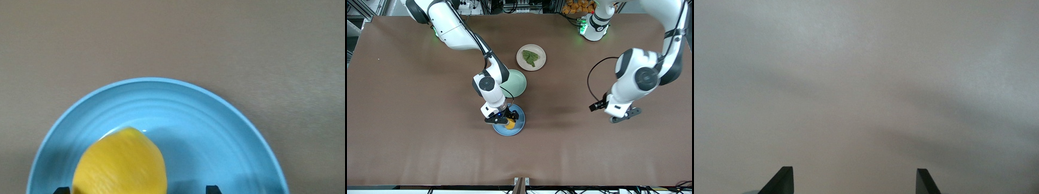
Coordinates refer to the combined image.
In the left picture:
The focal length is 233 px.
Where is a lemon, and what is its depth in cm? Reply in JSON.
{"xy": [120, 185], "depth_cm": 13.4}
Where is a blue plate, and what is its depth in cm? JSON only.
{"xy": [213, 140], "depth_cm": 17.3}
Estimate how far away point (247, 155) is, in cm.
16.5
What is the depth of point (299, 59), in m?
0.180
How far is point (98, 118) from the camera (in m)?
0.188
